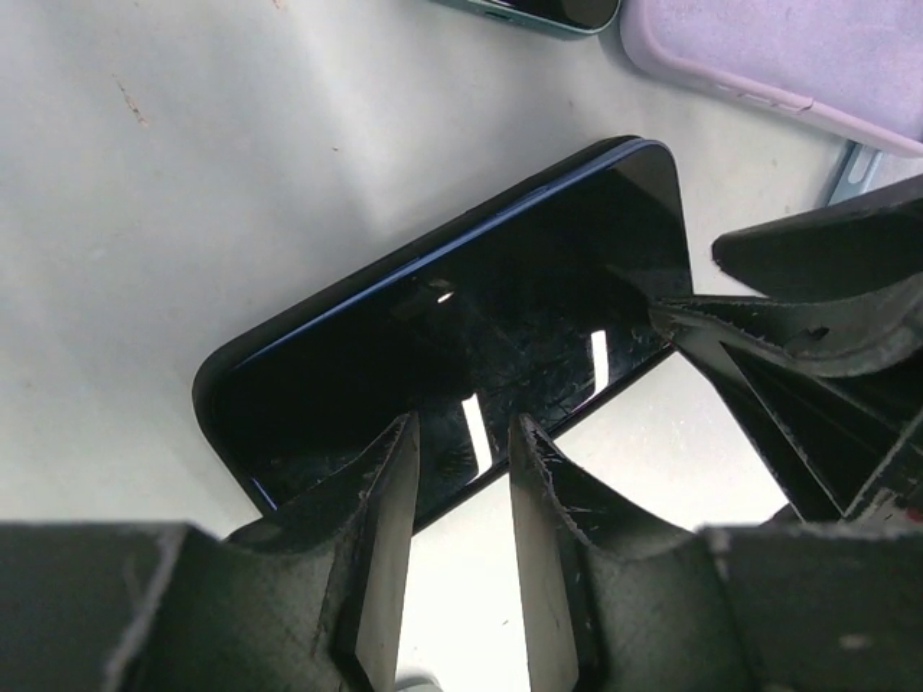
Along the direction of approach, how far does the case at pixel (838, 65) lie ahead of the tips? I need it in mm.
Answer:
about 130 mm
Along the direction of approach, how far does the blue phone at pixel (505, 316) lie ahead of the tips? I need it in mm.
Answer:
about 25 mm
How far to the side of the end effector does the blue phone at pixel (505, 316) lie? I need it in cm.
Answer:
right by 1.3 cm
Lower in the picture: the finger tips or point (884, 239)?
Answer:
the finger tips
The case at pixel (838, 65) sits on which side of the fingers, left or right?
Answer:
right
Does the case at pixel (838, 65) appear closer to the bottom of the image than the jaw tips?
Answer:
no
